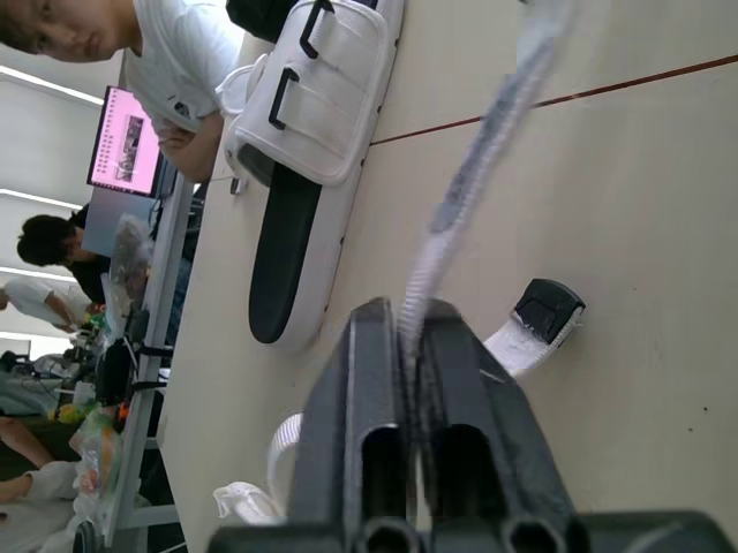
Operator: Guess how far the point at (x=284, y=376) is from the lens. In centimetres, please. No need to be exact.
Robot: 32
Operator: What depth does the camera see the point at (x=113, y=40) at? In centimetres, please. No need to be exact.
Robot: 88
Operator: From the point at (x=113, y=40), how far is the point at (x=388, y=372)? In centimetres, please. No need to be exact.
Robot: 108
